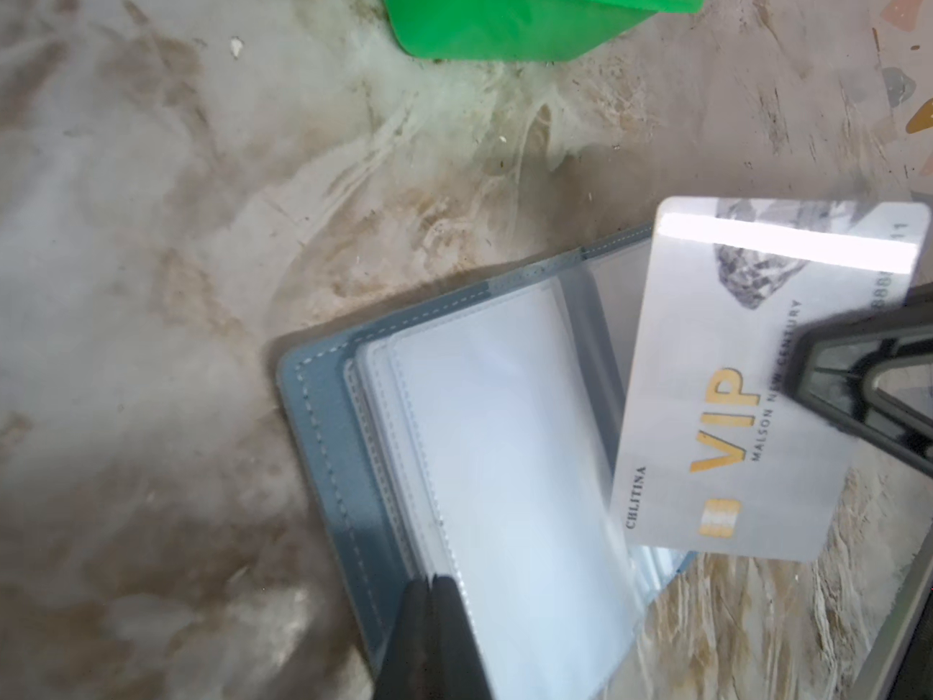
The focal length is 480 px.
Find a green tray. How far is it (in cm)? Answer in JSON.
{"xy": [473, 4], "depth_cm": 10.6}
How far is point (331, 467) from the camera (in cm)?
9.4
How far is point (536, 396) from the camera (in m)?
0.121
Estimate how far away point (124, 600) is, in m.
0.078
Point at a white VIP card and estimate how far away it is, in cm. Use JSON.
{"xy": [733, 466], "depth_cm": 11.8}
